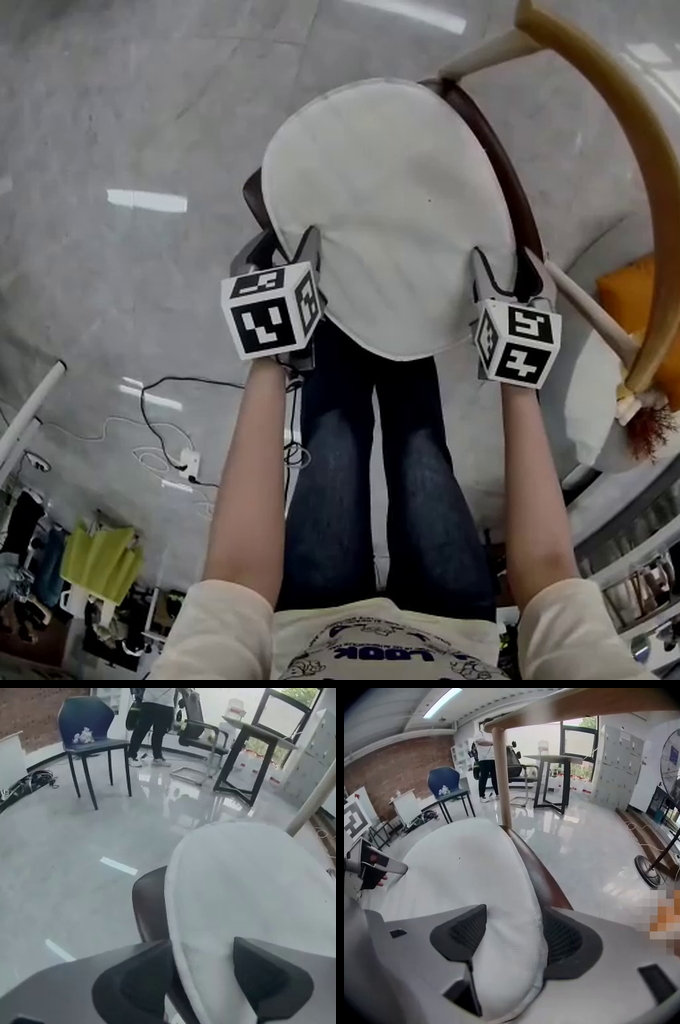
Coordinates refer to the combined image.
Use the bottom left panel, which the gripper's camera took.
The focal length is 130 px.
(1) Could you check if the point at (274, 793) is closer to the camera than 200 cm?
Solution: Nope.
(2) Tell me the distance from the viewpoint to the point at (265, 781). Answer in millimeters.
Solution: Approx. 2456 mm.
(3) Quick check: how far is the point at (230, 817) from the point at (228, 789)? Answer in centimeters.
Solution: Approx. 73 cm.
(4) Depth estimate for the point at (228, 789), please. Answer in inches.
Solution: Approx. 68 in.
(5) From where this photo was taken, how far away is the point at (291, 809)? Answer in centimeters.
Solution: Approx. 202 cm.
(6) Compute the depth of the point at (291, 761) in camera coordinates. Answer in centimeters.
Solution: Approx. 207 cm.
